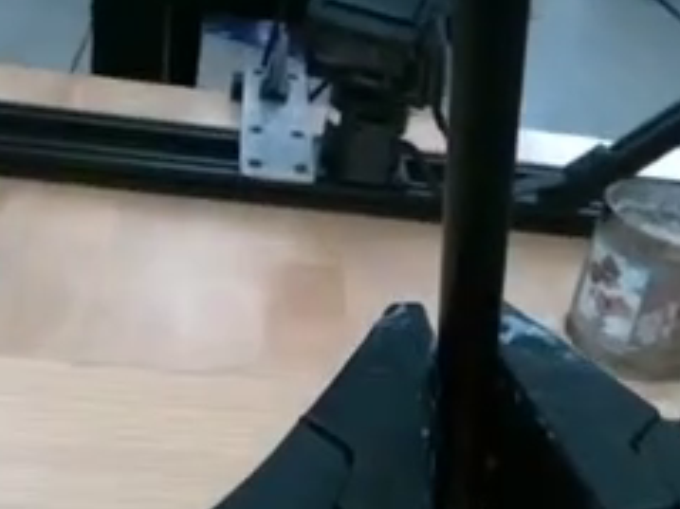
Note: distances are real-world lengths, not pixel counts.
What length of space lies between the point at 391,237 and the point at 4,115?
27.6cm

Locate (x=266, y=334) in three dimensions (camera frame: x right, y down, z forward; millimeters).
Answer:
(-39, 41, 497)

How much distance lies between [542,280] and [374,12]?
0.200 meters

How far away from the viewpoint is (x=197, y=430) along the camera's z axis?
0.223m

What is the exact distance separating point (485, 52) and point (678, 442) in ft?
0.114

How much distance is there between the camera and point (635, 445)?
0.233 feet

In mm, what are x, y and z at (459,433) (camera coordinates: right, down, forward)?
(12, 17, 92)

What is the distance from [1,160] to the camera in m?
0.590

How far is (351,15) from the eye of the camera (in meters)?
0.570

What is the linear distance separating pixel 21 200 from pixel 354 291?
0.702 feet

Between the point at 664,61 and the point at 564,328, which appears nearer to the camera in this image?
the point at 564,328

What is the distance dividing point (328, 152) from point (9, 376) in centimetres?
42.4

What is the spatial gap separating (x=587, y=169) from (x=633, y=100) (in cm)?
265.9

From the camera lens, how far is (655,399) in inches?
19.88

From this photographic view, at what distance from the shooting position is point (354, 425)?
0.075 meters

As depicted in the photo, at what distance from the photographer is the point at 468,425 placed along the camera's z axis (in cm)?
9.3

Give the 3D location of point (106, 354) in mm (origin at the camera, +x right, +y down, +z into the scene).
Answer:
(-115, 48, 461)

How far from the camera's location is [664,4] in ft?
14.216

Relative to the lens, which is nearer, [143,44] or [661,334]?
[661,334]

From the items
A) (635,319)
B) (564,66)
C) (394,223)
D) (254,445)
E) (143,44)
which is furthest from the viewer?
(564,66)

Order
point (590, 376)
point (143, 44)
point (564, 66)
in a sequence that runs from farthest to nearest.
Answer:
point (564, 66)
point (143, 44)
point (590, 376)

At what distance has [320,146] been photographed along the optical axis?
648 millimetres

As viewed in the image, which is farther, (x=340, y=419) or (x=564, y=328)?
(x=564, y=328)
